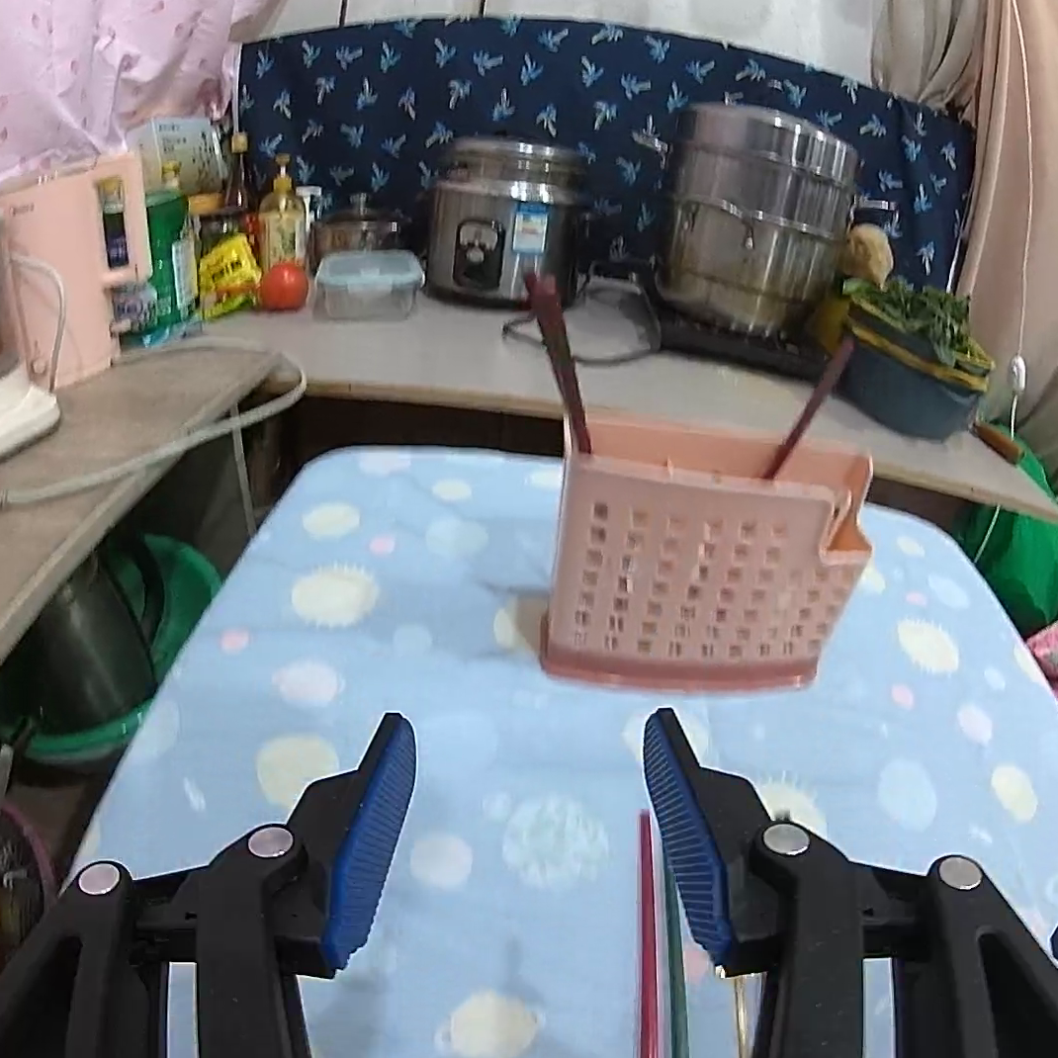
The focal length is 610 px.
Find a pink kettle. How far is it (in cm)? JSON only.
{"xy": [71, 260], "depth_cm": 44.3}
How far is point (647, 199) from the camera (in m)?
0.976
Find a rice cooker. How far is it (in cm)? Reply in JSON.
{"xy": [501, 230], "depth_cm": 76.2}
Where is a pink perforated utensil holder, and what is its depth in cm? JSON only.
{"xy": [699, 567], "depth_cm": 31.4}
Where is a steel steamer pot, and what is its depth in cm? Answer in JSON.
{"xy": [758, 211], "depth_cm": 64.8}
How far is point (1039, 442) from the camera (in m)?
1.002
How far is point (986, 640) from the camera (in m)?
0.423
